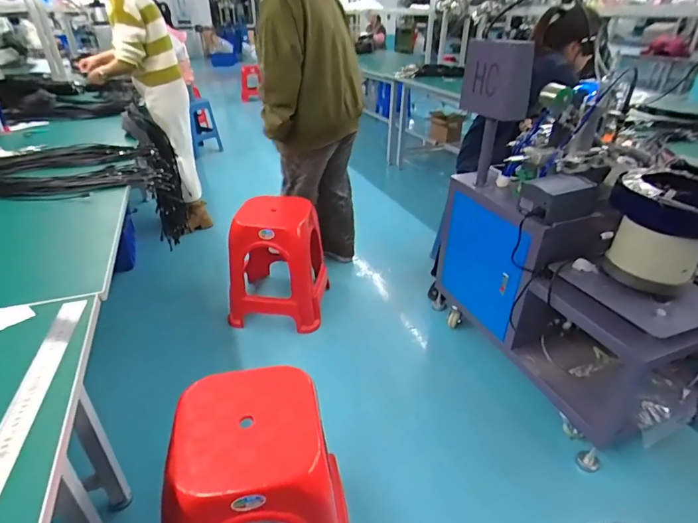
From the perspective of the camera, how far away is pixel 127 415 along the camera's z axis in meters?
1.53

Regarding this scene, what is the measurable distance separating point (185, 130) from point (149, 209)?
2.425ft

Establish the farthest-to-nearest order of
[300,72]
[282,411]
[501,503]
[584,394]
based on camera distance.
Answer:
[300,72]
[501,503]
[584,394]
[282,411]

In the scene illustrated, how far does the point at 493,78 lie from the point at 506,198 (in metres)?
0.42

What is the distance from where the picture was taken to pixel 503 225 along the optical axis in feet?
4.56

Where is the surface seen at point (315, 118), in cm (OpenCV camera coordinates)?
(-14.6, -62.2, 178.4)

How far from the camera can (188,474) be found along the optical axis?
74.0 cm

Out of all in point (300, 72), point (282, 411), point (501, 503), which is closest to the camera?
point (282, 411)

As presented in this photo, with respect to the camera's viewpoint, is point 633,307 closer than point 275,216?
Yes

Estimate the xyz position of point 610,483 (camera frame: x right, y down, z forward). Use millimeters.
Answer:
(814, 692, 1278)

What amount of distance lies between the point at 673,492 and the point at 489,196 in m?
1.09

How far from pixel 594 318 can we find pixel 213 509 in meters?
1.05

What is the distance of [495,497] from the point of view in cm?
148.0

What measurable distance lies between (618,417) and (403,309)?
1039 mm

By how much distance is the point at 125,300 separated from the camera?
1.78 m

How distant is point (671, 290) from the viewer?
3.638ft

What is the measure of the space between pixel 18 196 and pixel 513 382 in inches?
67.19

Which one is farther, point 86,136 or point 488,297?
point 86,136

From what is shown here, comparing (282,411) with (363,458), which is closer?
(282,411)

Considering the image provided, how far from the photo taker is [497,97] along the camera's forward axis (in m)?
1.38

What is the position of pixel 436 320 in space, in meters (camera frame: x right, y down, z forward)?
(0.421, 0.285, 1.965)

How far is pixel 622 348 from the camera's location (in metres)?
1.06

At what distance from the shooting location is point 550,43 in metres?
2.05
